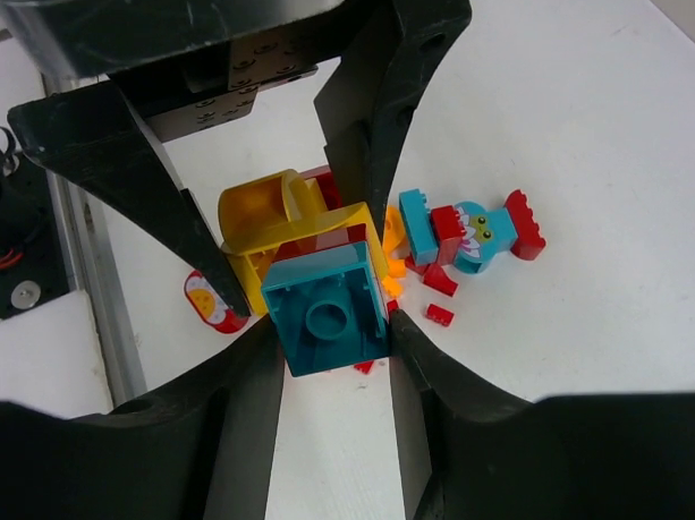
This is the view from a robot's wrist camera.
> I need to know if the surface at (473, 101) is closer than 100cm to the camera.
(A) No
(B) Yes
(B)
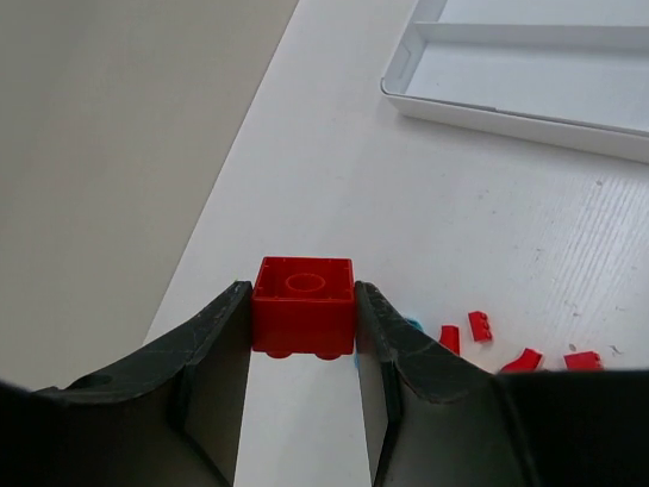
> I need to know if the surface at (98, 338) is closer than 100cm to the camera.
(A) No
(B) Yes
(B)
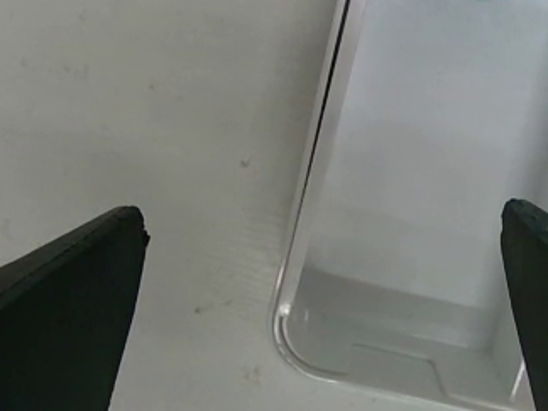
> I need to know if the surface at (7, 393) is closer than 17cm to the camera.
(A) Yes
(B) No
(A)
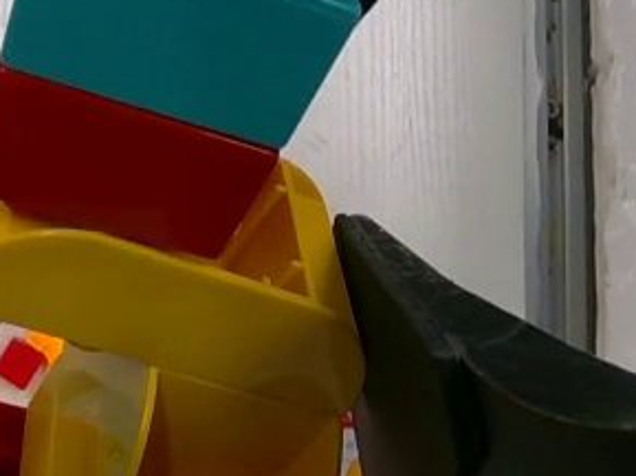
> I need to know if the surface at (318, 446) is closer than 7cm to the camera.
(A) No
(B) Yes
(A)
